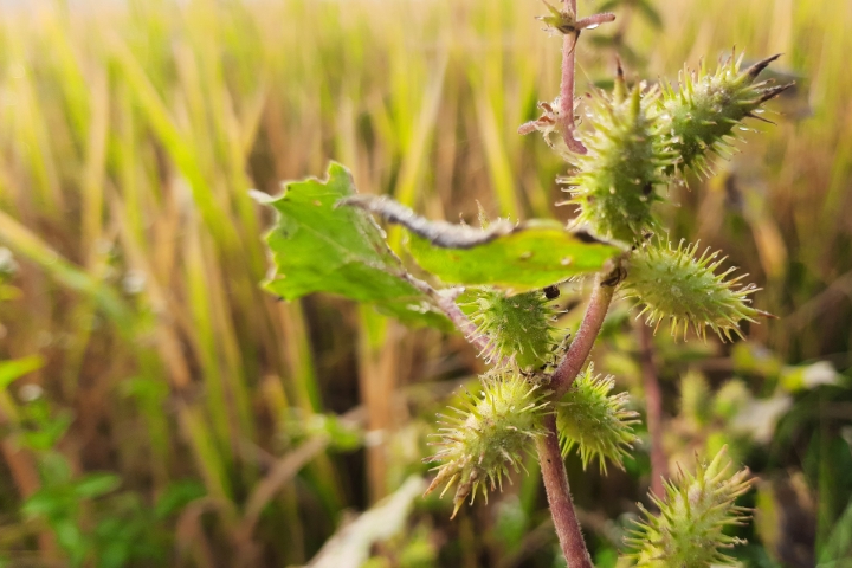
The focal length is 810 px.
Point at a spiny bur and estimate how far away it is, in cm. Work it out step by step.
Position in the image: (621, 163)
Edge pixels: (611, 238), (637, 85)
Size in the image = √((637 − 611)² + (238 − 85)²) = 155 px
Real size ≈ 2.1 cm
Distance = focal length × real size / size in the image = 810 × 2.1 / 155 = 11.0 cm
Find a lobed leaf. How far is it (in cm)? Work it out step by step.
Position in the image: (495, 249)
Edge pixels: (346, 201), (623, 251)
Size in the image = √((623 − 346)² + (251 − 201)²) = 281 px
Real size ≈ 3.8 cm
Distance = focal length × real size / size in the image = 810 × 3.8 / 281 = 11.0 cm
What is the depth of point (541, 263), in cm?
11.2
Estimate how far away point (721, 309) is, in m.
0.121
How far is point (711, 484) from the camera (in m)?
0.132
